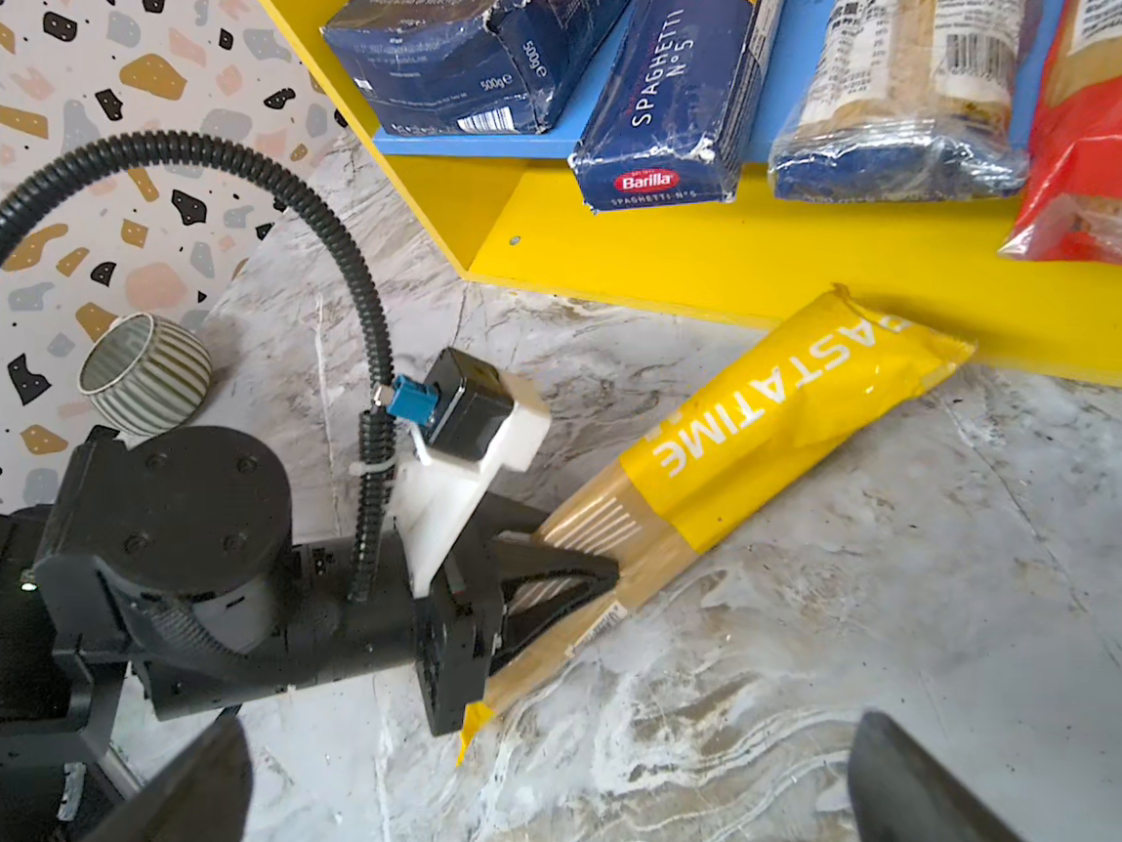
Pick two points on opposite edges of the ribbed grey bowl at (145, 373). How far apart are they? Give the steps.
Real size ≈ 11.2 cm
Edges: (97, 342), (196, 408)
Size in pixels = √((196 - 97)² + (408 - 342)²) = 119 px
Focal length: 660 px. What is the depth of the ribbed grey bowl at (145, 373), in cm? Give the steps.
Depth = focal length × real size / size in pixels = 660 × 11.2 / 119 = 62.1 cm
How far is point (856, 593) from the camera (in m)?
0.317
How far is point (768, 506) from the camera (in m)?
0.356
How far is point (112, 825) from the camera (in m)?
0.072
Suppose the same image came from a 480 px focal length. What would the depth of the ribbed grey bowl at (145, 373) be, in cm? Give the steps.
Depth = focal length × real size / size in pixels = 480 × 11.2 / 119 = 45.2 cm
